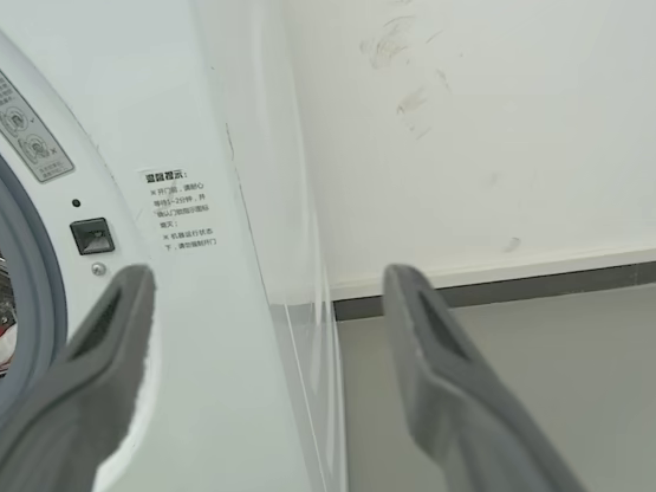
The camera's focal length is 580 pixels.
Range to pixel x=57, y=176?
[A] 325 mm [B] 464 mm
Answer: A
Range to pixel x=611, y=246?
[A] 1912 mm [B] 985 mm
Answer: B
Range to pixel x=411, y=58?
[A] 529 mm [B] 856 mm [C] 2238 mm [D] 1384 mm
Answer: B
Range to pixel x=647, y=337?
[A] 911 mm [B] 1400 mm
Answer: A
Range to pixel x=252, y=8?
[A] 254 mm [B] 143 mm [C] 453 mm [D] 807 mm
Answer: C
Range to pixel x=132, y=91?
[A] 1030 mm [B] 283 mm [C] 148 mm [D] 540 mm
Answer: B
